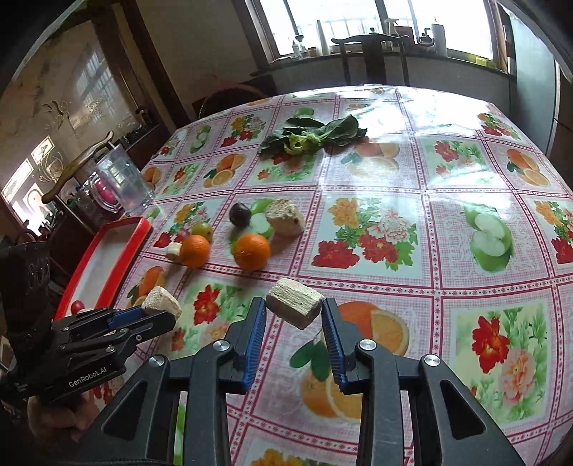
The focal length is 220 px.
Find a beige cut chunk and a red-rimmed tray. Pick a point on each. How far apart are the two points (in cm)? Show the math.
Beige cut chunk: at (293, 301), depth ≈ 11.2 cm
Red-rimmed tray: at (114, 237), depth ≈ 34.9 cm
Difference in the image plane ≈ 37.4 cm
Depth difference = 34.9 - 11.2 = 23.7 cm
Distance = √(difference in the image plane² + depth difference²) = √(37.4² + 23.7²) = 44.3 cm
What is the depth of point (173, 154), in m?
0.453
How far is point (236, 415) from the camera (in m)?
0.126
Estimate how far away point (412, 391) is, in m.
0.063
